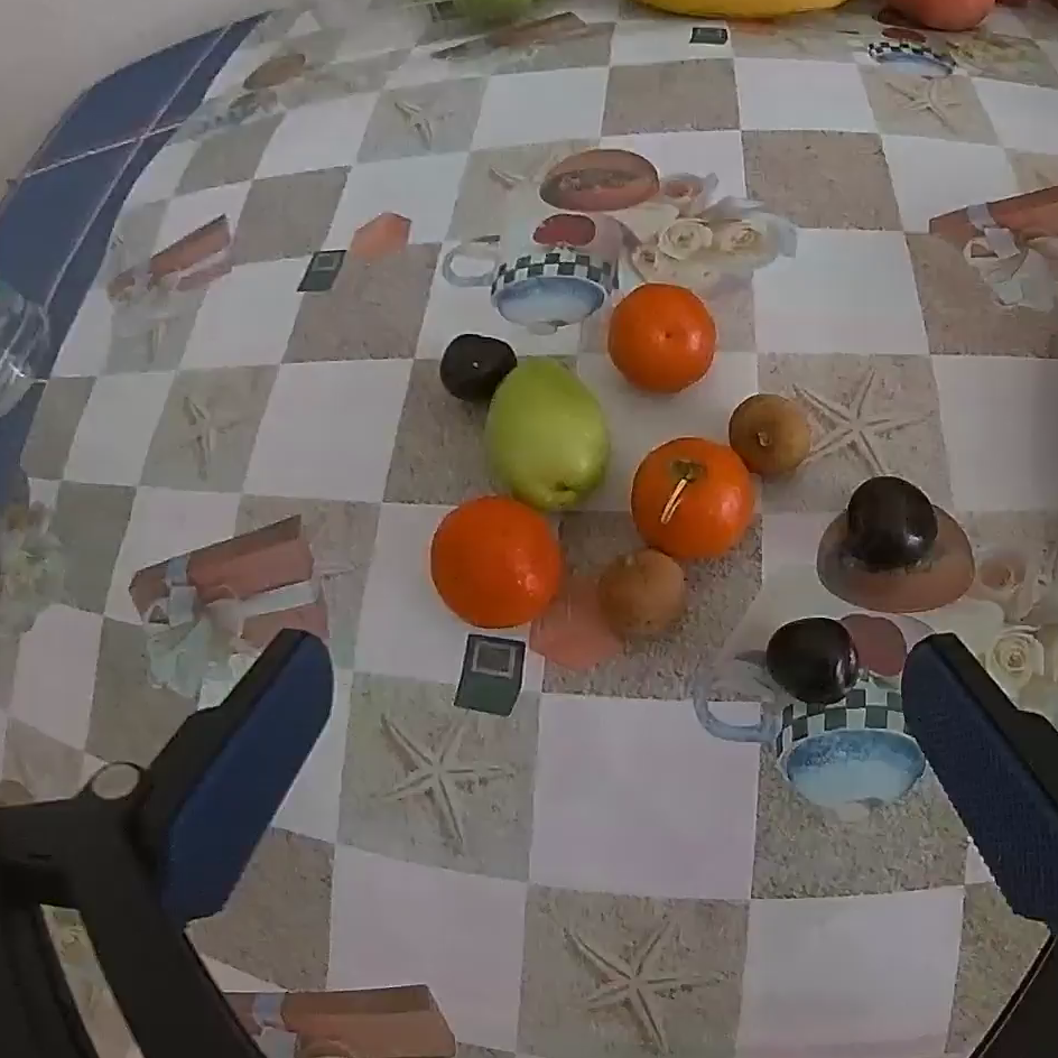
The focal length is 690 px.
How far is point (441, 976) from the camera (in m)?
0.164
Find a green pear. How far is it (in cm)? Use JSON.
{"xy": [545, 419], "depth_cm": 21.1}
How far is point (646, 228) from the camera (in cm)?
28.6
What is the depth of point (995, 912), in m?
0.150
